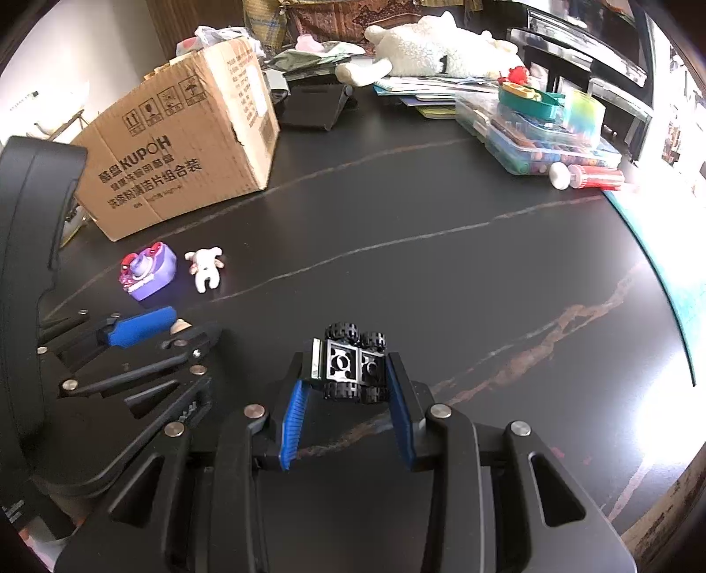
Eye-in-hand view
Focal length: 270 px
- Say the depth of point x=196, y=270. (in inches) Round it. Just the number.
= 7
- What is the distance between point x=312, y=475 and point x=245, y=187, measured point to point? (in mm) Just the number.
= 240
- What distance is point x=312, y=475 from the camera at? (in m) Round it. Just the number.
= 0.11
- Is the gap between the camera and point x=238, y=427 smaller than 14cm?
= Yes.
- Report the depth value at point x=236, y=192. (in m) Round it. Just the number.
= 0.24
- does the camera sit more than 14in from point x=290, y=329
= No.
